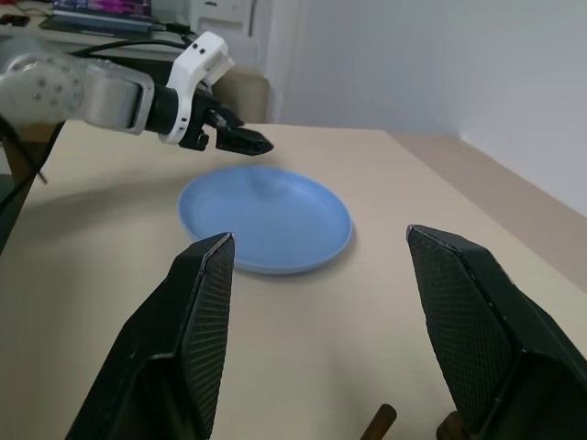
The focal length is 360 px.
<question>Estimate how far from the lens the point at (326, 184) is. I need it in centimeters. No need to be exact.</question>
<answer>I'd estimate 52 cm.</answer>
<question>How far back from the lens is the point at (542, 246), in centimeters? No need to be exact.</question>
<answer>Close to 47 cm.</answer>
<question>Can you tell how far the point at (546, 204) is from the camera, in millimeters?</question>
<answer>Approximately 587 mm.</answer>
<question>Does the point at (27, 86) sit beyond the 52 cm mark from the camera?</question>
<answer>no</answer>
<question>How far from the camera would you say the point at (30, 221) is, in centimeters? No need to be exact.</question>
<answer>It's about 36 cm away.</answer>
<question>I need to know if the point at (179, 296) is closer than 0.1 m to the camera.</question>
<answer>yes</answer>
